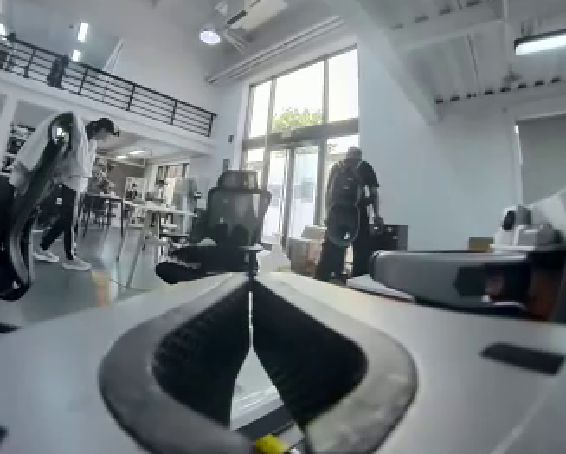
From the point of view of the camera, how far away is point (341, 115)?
469.6cm

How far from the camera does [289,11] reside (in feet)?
14.604

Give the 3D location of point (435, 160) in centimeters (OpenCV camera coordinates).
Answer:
(230.3, -86.5, 362.9)

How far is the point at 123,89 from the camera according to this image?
4.653 meters

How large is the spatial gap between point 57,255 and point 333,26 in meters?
5.788

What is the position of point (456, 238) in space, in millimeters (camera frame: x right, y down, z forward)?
(2434, 279, 3545)

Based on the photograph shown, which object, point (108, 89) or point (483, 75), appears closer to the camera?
point (483, 75)

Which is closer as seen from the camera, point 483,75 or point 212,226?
point 212,226

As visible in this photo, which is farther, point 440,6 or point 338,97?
point 338,97

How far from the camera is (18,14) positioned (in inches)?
105.18

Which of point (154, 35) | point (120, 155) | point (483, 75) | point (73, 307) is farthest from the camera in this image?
point (120, 155)

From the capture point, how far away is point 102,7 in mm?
3628

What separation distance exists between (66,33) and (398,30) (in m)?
6.952

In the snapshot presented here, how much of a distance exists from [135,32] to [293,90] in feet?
13.809

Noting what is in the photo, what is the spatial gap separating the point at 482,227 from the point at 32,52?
8780mm

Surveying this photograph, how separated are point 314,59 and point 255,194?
15.185ft

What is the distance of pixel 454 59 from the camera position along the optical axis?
2.339 metres

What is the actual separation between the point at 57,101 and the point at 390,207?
256.11 inches

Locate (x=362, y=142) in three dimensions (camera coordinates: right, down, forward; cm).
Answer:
(139.9, -137.3, 428.2)

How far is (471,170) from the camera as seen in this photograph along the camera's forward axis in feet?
10.982

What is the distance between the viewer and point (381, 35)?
1741 mm

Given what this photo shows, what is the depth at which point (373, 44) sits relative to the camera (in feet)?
6.096

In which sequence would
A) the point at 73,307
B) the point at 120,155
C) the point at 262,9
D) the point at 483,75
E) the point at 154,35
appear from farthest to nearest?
the point at 120,155 > the point at 154,35 > the point at 262,9 > the point at 483,75 > the point at 73,307
